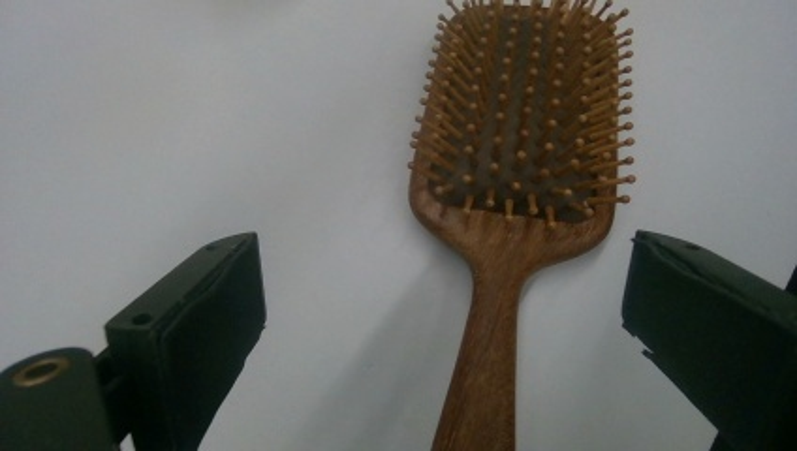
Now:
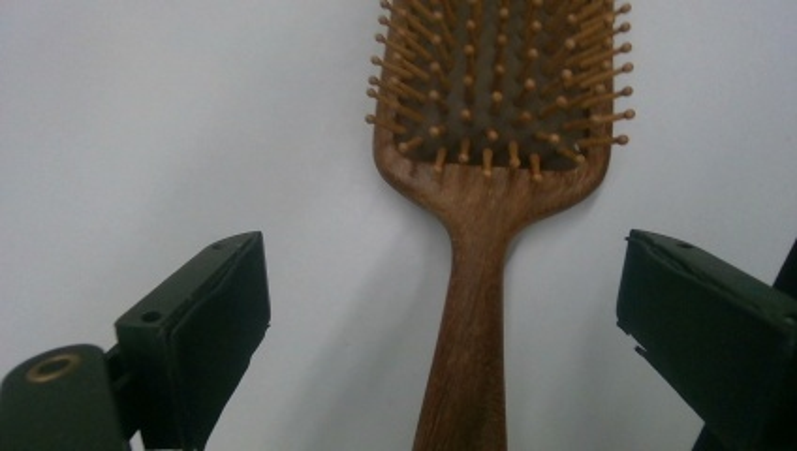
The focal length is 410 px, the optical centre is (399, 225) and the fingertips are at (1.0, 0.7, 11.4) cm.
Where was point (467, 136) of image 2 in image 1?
[492, 186]
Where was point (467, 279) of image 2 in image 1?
[486, 310]
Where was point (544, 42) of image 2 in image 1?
[560, 116]
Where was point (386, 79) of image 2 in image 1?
[425, 135]
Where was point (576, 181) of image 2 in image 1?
[584, 232]
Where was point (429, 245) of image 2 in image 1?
[452, 280]
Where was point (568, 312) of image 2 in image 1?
[575, 350]
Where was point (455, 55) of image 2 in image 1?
[486, 120]
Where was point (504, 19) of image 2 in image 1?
[529, 95]
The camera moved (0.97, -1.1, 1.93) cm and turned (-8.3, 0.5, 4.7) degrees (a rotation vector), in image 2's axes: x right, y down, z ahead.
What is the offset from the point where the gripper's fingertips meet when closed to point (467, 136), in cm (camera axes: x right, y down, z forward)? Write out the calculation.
In image 1: (492, 186)
Lens distortion: small
Corrected for the turn = (492, 186) rotated by (8.3, -0.5, -4.7) degrees = (485, 117)
Parallax in y = 117 - 136 = -19 px
Pixels from centre = 117 - 225 = -108 px
Depth = (focal length * move down - pixels from centre * move ahead) / parallax = (410 * (-1.1) - (-108) * 1.93) / (-19) = (-451 - (-208.44)) / (-19) = -242.56 / (-19) = 12.8 cm
Right of the camera = (x - centre x) * depth / focal length = (467 - 399) * 12.8 / 410 = 2.1 cm
Down from the camera = (y - centre y) * depth / focal length = (136 - 225) * 12.8 / 410 = -2.8 cm
From the fingertips = (right, down, depth) - fingertips = (2.1, -2.8, 12.8) - (1.0, 0.7, 11.4) = (1.1, -3.5, 1.4) cm
Is that point where the fingertips would close? no
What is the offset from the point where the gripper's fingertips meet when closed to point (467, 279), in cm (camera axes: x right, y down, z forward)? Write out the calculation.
In image 1: (486, 310)
Lens distortion: small
Corrected for the turn = (486, 310) rotated by (8.3, -0.5, -4.7) degrees = (485, 242)
Parallax in y = 242 - 279 = -37 px
Pixels from centre = 242 - 225 = 17 px
Depth = (focal length * move down - pixels from centre * move ahead) / parallax = (410 * (-1.1) - 17 * 1.93) / (-37) = (-451 - 32.81) / (-37) = -483.81 / (-37) = 13.1 cm
Right of the camera = (x - centre x) * depth / focal length = (467 - 399) * 13.1 / 410 = 2.2 cm
Down from the camera = (y - centre y) * depth / focal length = (279 - 225) * 13.1 / 410 = 1.7 cm
From the fingertips = (right, down, depth) - fingertips = (2.2, 1.7, 13.1) - (1.0, 0.7, 11.4) = (1.2, 1.0, 1.7) cm
Is that point where the fingertips would close? maybe
